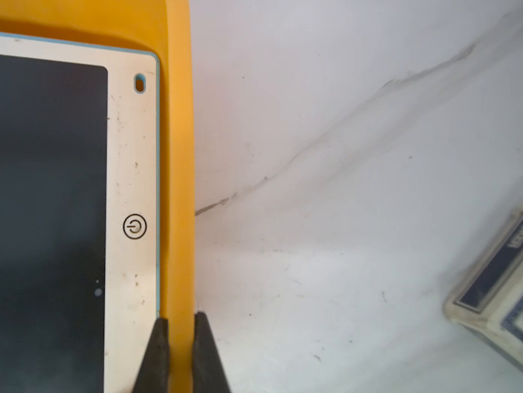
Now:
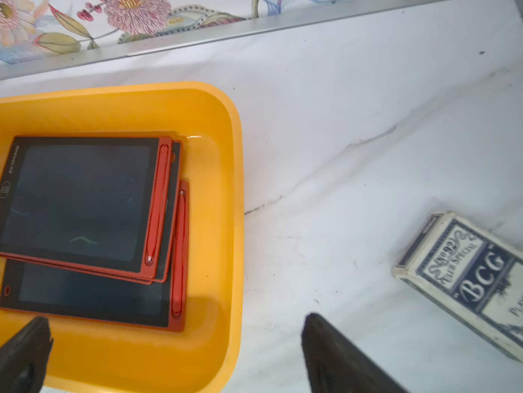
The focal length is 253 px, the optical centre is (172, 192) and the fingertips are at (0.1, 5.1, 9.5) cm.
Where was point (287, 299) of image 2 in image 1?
[269, 354]
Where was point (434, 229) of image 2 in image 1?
out of view
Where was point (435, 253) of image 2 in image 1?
out of view
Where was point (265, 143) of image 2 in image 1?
[241, 80]
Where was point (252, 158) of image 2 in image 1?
[218, 108]
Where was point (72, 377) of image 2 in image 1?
out of view
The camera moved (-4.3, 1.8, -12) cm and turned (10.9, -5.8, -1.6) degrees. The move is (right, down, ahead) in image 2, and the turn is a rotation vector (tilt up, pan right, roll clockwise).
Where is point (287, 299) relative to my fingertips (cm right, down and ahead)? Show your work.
In image 1: (269, 354)
Lens distortion: small
Corrected for the turn = (269, 354) rotated by (-10.9, 5.8, 1.6) degrees = (313, 448)
Shift in y = 448 - 299 = 149 px
Pixels from centre = 448 - 192 = 256 px
Depth = (focal length · move down - pixels from centre · move ahead) / shift = (253 · 1.8 - 256 · (-12)) / 149 = (455.4 - (-3072)) / 149 = 3527.4 / 149 = 23.7 cm
Right of the camera ≈ 10.8 cm
Down from the camera ≈ 9.3 cm
From the fingertips = (right, down, depth) - fingertips = (10.8, 9.3, 23.7) - (0.1, 5.1, 9.5) = (10.7, 4.2, 14.2) cm
Is that point where the fingertips would close? no
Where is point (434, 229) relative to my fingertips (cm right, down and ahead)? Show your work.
In image 1: out of view, so can't triangulate
Estimated depth ≈ 21.2 cm
Right of the camera ≈ 22.1 cm
Down from the camera ≈ 2.9 cm
From the fingertips = (right, down, depth) - fingertips = (22.1, 2.9, 21.2) - (0.1, 5.1, 9.5) = (22.0, -2.2, 11.7) cm
Is that point where the fingertips would close? no
